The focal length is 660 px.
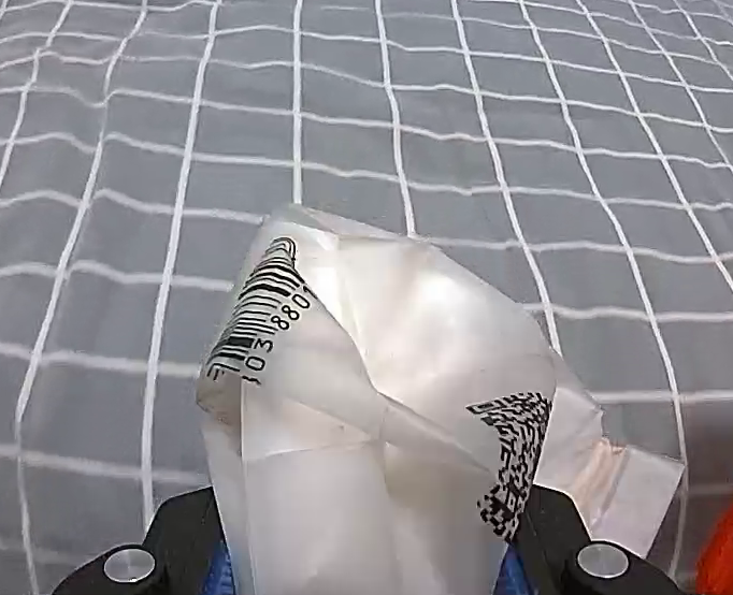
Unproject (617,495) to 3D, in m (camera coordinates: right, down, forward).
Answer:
(0.055, 0.044, 0.134)

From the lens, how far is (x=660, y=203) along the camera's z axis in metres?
0.304

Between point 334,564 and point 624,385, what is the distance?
183 mm

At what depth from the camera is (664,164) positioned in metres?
0.324

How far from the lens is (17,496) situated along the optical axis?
0.199m

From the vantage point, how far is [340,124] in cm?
30.8

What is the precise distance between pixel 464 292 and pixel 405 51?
11.09 inches

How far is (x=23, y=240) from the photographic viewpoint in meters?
0.244

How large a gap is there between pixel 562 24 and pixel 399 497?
39.7cm

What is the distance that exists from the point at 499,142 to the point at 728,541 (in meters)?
0.237

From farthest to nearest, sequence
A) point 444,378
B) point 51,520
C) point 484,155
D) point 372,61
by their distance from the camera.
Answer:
point 372,61
point 484,155
point 51,520
point 444,378

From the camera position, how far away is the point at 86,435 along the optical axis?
20.5 cm

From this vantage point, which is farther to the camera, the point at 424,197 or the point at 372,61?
the point at 372,61

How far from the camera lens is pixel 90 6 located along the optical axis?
35.5 cm

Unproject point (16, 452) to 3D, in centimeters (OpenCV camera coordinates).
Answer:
(-12.0, 5.4, 20.1)

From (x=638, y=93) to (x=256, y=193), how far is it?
9.51 inches

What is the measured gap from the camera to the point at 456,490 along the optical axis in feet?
0.286

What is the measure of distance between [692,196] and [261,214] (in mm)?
217

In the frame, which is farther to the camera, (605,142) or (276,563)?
(605,142)

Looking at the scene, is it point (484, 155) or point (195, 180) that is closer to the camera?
point (195, 180)

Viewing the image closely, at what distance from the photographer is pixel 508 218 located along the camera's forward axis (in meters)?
0.285

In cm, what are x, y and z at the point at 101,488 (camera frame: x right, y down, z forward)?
(-8.8, 6.4, 20.2)

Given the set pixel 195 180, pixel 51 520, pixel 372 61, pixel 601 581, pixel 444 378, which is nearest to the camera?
pixel 601 581
